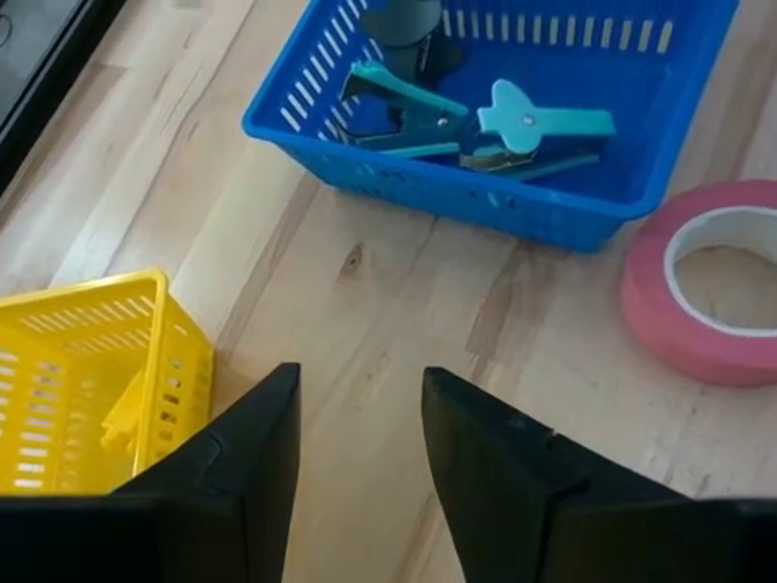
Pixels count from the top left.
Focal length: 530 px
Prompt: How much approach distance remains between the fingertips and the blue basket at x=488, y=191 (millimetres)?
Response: It's 77 millimetres.

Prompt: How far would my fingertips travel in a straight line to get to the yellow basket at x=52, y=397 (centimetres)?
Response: It's 21.5 centimetres.

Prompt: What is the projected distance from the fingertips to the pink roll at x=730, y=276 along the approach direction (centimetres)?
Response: About 7.7 centimetres along the axis.

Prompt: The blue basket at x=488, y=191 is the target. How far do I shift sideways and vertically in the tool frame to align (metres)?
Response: Go 0.047 metres to the right and 0.029 metres up.

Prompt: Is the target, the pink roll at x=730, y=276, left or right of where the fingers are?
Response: It's right for the pink roll at x=730, y=276.

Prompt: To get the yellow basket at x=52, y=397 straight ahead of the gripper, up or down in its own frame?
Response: Move the gripper down.

